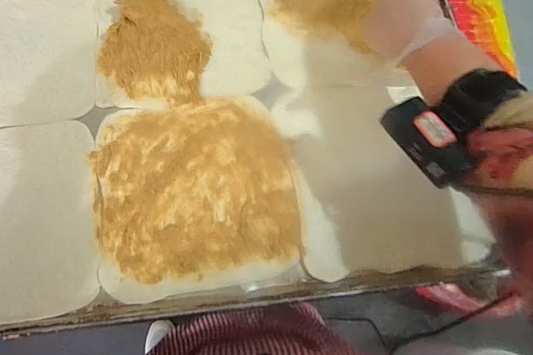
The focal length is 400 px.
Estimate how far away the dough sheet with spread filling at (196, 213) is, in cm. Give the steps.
Endpoints: (93, 204), (299, 204)
Physical span: about 20.6 cm
Span in pixels = 299 - 93 = 206 px
Depth = focal length * physical span / span in pixels = 400 * 20.6 / 206 = 40.0 cm
